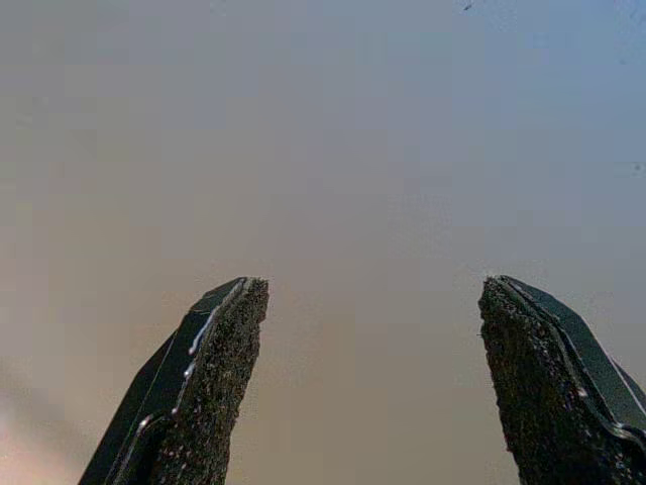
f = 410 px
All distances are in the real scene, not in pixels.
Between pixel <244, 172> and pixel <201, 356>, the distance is 201 mm.
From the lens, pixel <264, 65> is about 221 mm away.
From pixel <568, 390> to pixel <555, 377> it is 4 mm.
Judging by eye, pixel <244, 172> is 264 mm from the camera.
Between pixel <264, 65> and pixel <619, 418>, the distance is 215 mm.
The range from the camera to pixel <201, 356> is 76 mm.
